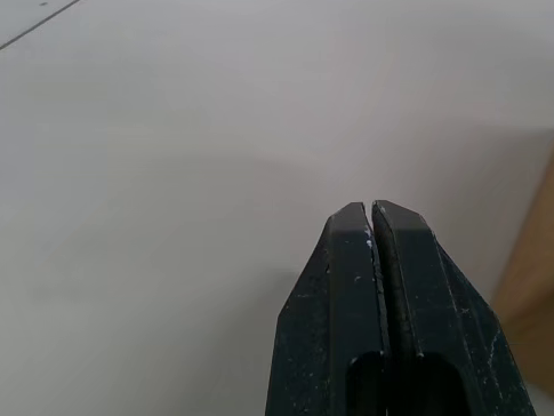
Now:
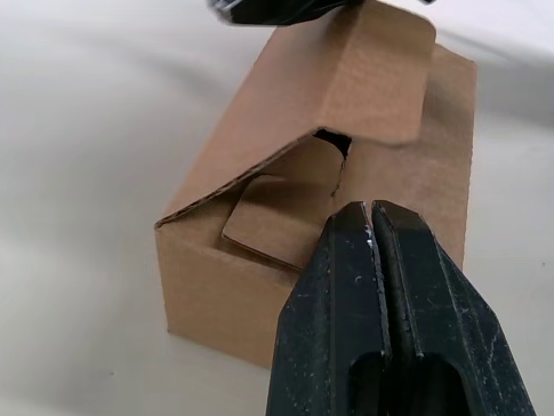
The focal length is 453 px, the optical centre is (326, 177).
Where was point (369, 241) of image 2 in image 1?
on the gripper
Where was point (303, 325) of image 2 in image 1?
on the gripper
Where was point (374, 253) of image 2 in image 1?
on the gripper
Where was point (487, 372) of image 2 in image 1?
on the gripper
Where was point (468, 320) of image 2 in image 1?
on the gripper
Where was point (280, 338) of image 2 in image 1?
on the gripper
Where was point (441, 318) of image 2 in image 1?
on the gripper
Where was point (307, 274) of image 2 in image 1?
on the gripper
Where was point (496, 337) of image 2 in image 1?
on the gripper
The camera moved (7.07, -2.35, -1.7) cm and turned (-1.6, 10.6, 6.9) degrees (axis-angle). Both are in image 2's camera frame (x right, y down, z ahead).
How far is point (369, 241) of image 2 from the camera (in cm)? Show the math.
In image 1: it moves with the camera, so can't triangulate
Depth ≈ 7.5 cm
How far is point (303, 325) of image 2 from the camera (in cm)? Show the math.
In image 1: it moves with the camera, so can't triangulate
Depth ≈ 6.2 cm
